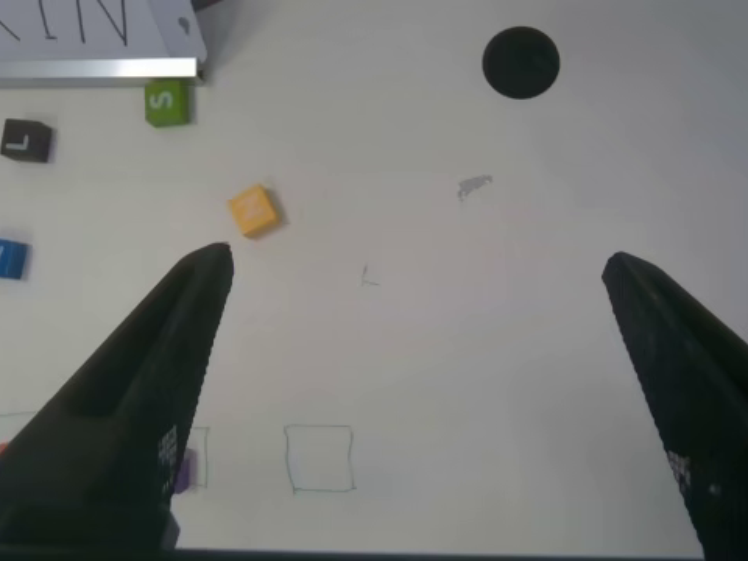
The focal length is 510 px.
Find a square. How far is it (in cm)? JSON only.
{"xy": [317, 443], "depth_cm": 37.3}
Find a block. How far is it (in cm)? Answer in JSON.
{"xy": [27, 137], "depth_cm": 39.2}
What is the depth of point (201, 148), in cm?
39.9
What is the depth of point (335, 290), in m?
0.383
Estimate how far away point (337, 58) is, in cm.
39.8
